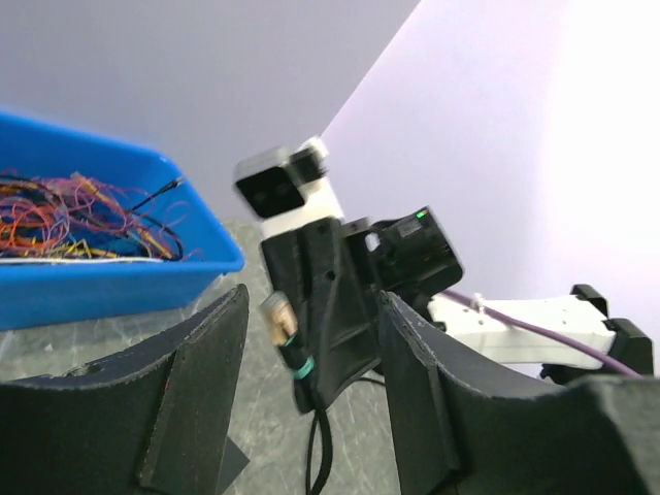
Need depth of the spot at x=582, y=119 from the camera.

around 720 millimetres

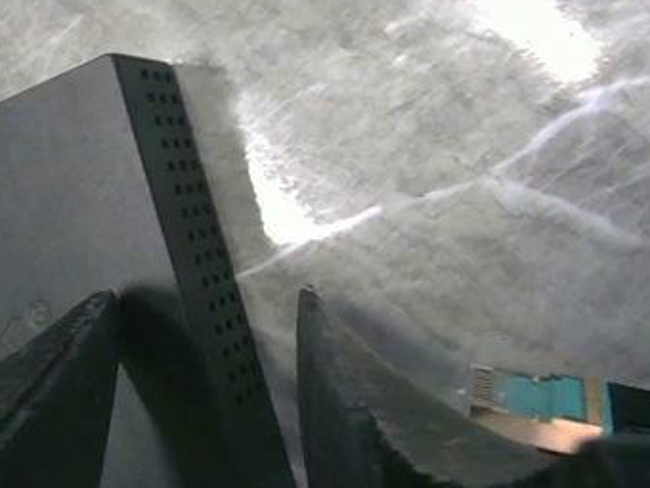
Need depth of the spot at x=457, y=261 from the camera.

around 152 millimetres

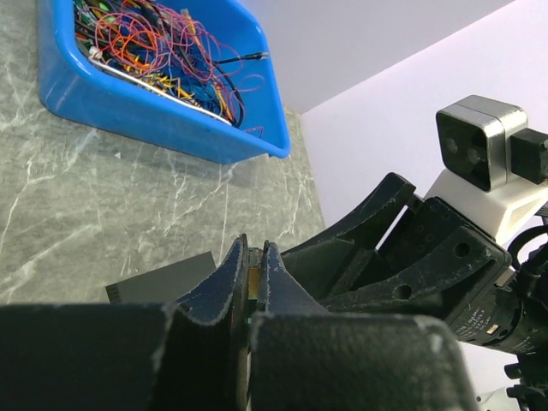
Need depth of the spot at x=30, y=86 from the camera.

around 389 millimetres

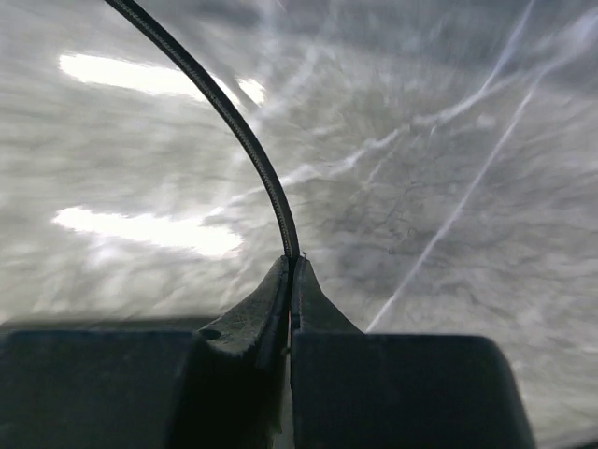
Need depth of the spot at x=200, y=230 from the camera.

around 187 millimetres

